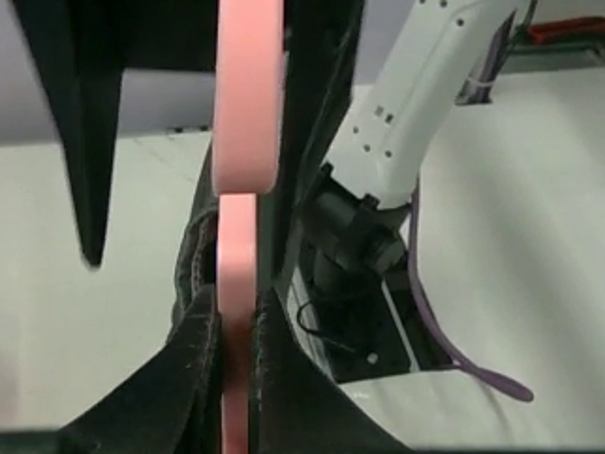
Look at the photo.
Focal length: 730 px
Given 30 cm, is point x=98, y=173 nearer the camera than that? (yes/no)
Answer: Yes.
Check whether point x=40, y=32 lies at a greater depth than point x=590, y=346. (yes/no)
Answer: No.
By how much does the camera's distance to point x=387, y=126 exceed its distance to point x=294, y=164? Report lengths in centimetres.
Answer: 32.4
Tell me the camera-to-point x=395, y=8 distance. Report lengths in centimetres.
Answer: 83.6
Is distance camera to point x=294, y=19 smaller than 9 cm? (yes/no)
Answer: No.
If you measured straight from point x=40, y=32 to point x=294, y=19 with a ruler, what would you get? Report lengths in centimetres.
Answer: 7.5
